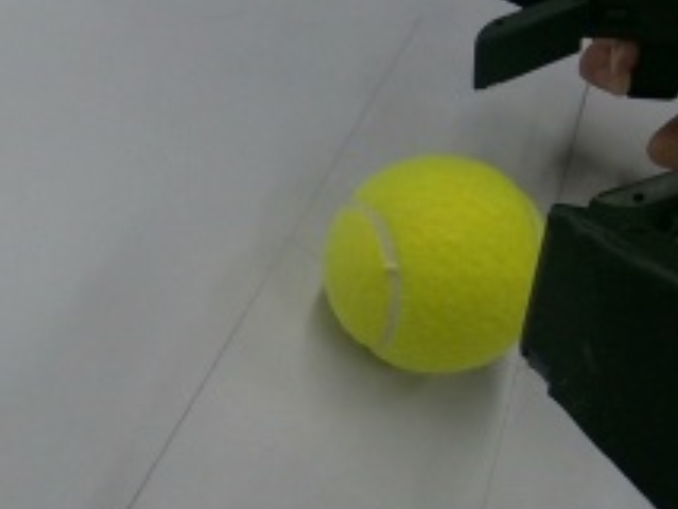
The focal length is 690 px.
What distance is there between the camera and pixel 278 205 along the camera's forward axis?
0.864ft

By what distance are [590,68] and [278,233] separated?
0.14m

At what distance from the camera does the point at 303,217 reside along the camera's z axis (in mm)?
264

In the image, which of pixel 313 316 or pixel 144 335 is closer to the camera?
pixel 144 335

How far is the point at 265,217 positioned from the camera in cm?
25.7

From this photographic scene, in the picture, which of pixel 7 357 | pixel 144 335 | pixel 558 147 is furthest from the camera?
pixel 558 147

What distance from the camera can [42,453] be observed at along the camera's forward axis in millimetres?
171

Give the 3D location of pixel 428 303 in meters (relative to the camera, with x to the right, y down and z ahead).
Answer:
(0.023, 0.014, 0.193)

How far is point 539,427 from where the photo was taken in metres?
0.24

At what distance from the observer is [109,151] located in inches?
9.75

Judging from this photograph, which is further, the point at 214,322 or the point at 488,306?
the point at 214,322

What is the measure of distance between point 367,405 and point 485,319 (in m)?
0.05

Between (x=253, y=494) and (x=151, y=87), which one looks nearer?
(x=253, y=494)

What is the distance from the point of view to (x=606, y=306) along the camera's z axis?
9.3cm

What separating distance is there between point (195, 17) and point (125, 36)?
0.132ft

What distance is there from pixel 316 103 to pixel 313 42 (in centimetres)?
4.5

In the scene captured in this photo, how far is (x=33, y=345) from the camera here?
0.19 meters

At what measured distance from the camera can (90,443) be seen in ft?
0.58

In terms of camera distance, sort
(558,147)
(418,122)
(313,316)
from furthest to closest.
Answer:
(558,147)
(418,122)
(313,316)

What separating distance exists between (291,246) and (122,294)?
0.07 metres

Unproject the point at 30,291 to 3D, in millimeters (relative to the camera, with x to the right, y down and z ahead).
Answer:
(-94, 11, 199)

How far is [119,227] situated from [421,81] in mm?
183

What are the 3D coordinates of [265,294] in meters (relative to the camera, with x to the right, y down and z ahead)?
(-0.025, 0.014, 0.234)
